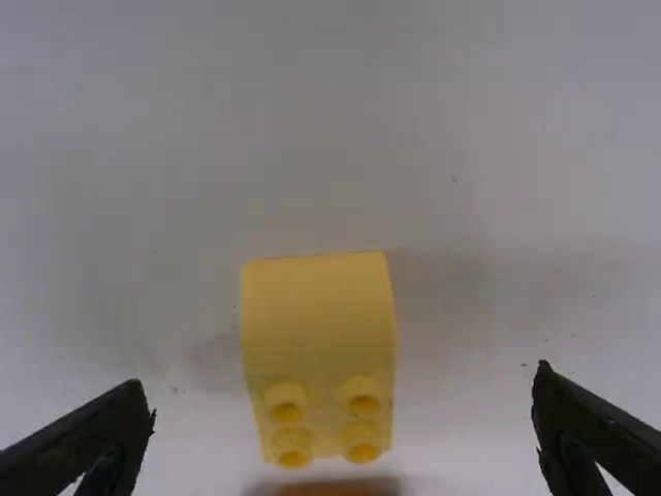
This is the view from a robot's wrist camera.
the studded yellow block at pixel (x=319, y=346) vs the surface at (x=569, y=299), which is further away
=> The surface at (x=569, y=299).
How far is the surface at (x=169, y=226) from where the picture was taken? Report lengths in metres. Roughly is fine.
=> About 0.09 m.
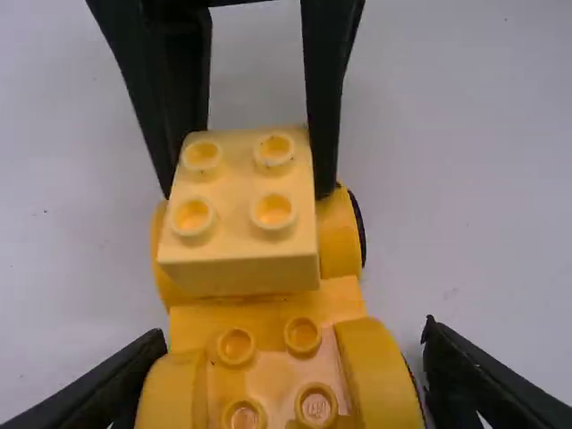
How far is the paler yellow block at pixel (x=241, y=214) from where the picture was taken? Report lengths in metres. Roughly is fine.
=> About 0.07 m.
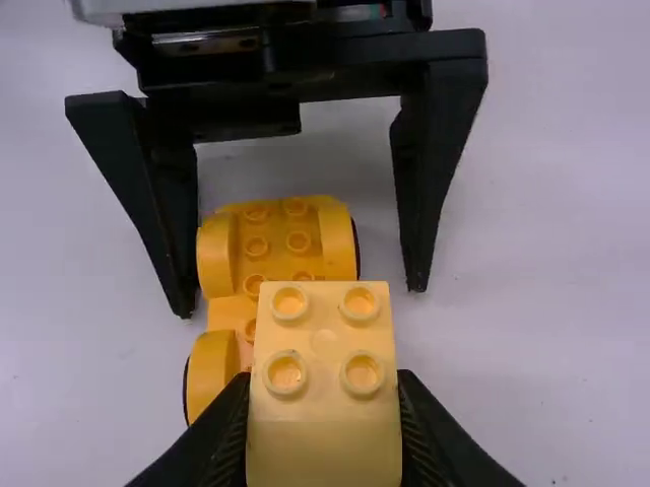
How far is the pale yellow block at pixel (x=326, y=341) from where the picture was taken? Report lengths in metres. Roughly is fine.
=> About 0.09 m.
